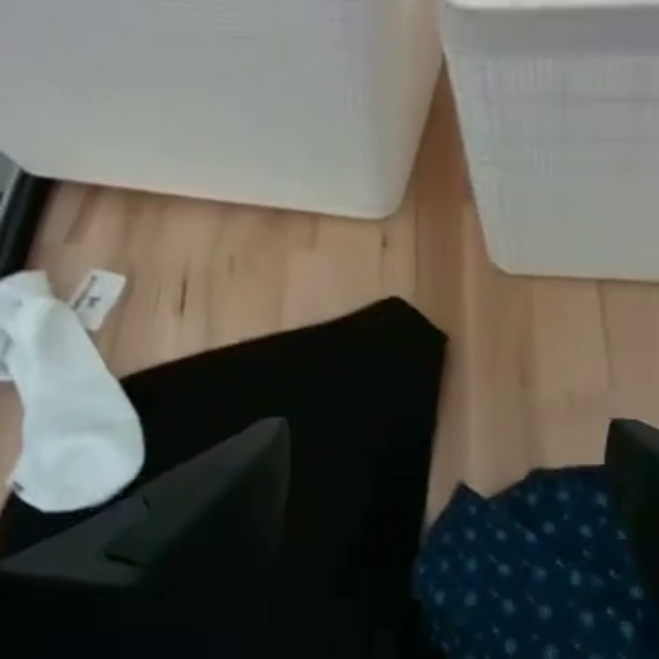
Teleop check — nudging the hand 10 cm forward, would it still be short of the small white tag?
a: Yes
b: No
a
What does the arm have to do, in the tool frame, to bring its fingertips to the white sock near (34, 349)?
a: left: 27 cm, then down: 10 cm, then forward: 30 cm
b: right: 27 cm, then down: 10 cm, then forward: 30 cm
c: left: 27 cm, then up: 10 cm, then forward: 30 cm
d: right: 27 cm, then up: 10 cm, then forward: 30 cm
a
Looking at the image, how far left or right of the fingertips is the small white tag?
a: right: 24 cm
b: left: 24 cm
b
